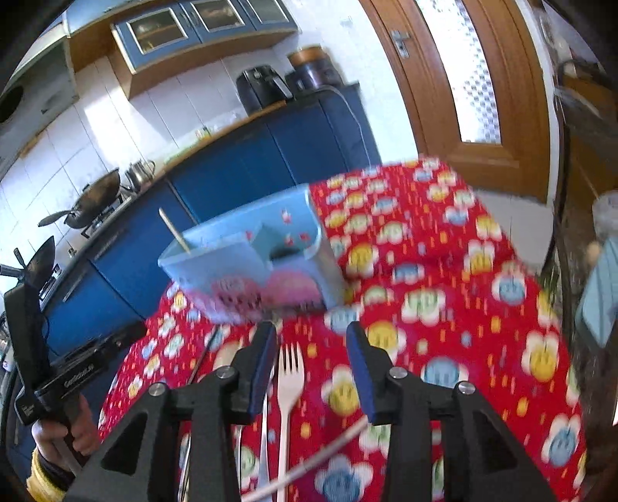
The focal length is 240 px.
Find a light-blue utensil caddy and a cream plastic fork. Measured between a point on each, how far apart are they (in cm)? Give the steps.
Light-blue utensil caddy: pixel (260, 260), depth ≈ 20.1 cm
Cream plastic fork: pixel (290, 382), depth ≈ 18.7 cm
Difference in the image plane ≈ 10.8 cm
Depth difference = 20.1 - 18.7 = 1.4 cm
Total distance = √(difference in the image plane² + depth difference²) = √(10.8² + 1.4²) = 10.9 cm
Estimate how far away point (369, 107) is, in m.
1.233
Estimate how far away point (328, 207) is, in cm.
39.1
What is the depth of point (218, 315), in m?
0.273
